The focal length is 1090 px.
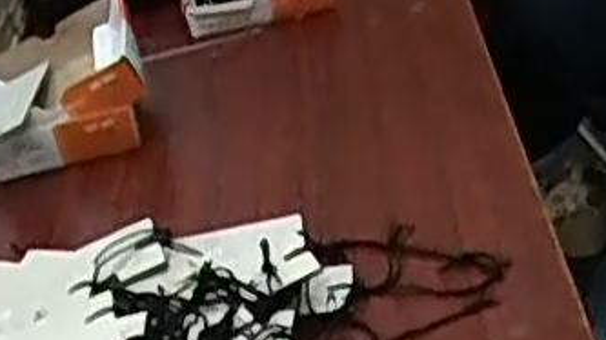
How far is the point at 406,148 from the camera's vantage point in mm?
662

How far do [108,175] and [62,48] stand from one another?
129 mm

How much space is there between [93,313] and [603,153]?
1.364m

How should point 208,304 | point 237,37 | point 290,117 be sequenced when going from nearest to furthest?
point 208,304 < point 290,117 < point 237,37

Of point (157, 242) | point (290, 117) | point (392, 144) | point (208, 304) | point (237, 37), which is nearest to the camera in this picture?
point (208, 304)

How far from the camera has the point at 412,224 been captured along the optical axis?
613 millimetres

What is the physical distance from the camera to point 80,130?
2.332ft

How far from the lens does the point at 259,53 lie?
82.9 cm

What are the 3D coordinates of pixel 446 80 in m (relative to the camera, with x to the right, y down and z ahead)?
(0.095, -0.059, 0.725)

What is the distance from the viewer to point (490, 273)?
0.558 metres

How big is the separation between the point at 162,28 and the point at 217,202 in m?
0.254

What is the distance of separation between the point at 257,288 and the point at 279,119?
0.736 ft

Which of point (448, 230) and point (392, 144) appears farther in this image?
point (392, 144)

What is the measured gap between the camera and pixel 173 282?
539 millimetres

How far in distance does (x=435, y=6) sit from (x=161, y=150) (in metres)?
0.252

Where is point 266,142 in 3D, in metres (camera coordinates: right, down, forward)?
(-0.023, -0.018, 0.717)

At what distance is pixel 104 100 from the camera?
702 millimetres

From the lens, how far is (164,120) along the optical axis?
749 millimetres

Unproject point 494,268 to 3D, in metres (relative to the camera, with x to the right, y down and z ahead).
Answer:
(0.099, 0.051, 0.560)

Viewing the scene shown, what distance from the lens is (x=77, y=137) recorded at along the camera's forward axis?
71.3 cm

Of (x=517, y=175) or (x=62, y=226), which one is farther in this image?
(x=62, y=226)

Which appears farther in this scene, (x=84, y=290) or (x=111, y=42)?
(x=111, y=42)

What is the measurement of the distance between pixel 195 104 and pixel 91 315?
0.290m
